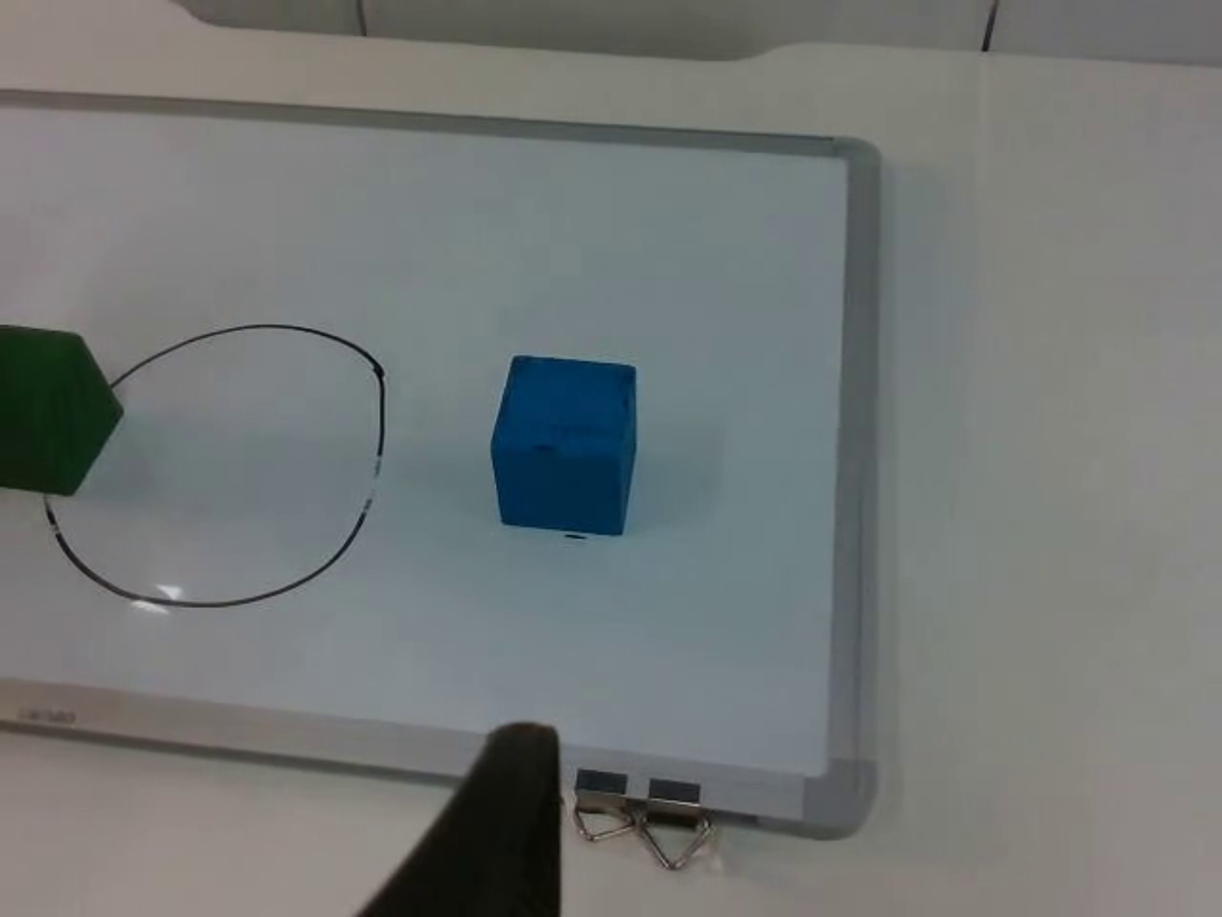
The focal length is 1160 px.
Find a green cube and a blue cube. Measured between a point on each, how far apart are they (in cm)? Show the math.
Green cube: pixel (48, 409), depth ~ 46.2 cm
Blue cube: pixel (564, 446), depth ~ 43.0 cm
Difference across the image ~ 20.4 cm
Depth difference = 46.2 - 43.0 = 3.2 cm
Distance = sqrt(difference across the image**2 + depth difference**2) = sqrt(20.4**2 + 3.2**2) = 20.6 cm
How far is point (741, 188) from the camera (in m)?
0.605
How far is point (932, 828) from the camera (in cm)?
38.9
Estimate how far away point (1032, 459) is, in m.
0.487
